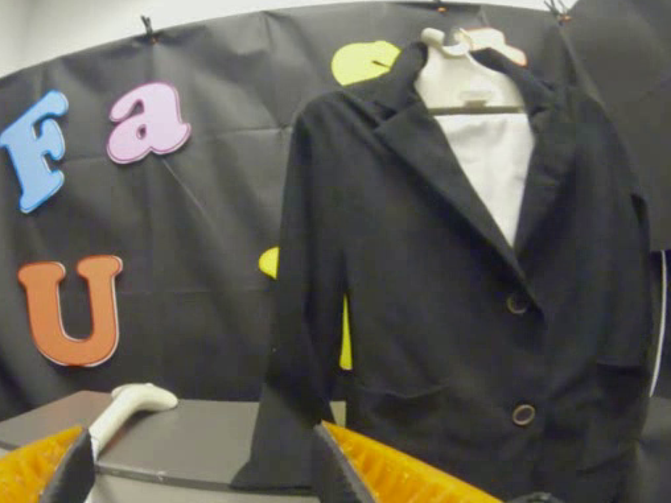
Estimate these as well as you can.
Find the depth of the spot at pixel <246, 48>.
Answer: 91 cm
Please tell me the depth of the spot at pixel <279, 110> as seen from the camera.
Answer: 90 cm
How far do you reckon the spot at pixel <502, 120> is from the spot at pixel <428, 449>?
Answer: 41 cm
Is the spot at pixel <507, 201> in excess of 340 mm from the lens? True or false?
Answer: True
